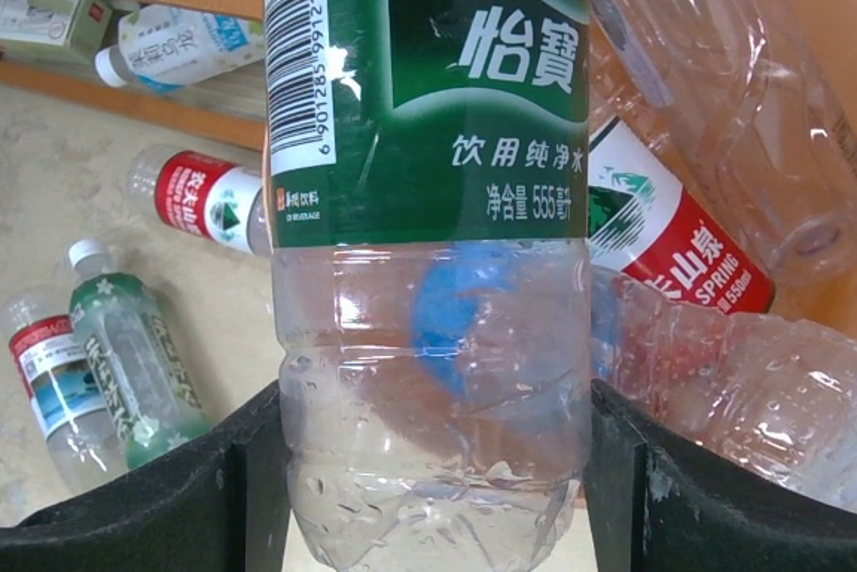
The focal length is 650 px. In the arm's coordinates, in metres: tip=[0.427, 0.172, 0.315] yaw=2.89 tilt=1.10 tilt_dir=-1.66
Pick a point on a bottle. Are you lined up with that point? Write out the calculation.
Bottle: pixel (70, 410)
Going straight down, the gripper lands at: (441, 391)
Error right in the image ≈ -0.377 m
Error up in the image ≈ 0.013 m, ignoring height (the point only appears below the landing spot because of the viewpoint)
Image right, in the arm's axes = (cos(yaw), sin(yaw)) = (cos(2.89), sin(2.89)) = (-0.969, 0.249)
Image up, in the arm's axes = (-sin(yaw), cos(yaw)) = (-0.249, -0.969)
Move = error right * image right + error up * image up = -0.377 * (-0.969, 0.249) + 0.013 * (-0.249, -0.969) = (0.362, -0.106) m
Goal = tip + move = (0.427, 0.172) + (0.362, -0.106) = (0.789, 0.066) m
Distance to move = sqrt(0.362^2 + (-0.106)^2) = 0.377 m
Lined up (within 0.02 m)? 0.377 >= 0.02, so no
